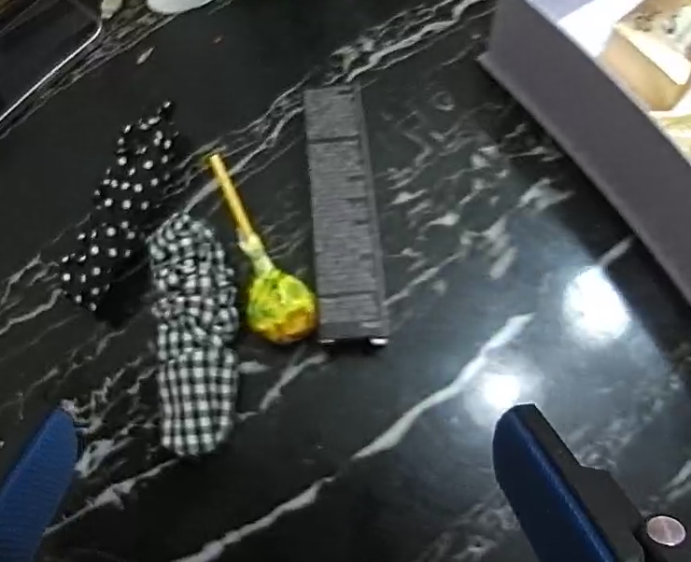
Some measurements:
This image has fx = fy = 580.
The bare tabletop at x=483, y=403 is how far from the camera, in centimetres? 21.9 cm
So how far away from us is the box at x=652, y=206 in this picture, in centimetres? 21.9 cm
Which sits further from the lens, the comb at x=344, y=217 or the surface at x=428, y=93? the surface at x=428, y=93
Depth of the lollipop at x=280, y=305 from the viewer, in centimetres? 21.1 cm
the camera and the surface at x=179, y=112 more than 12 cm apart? yes
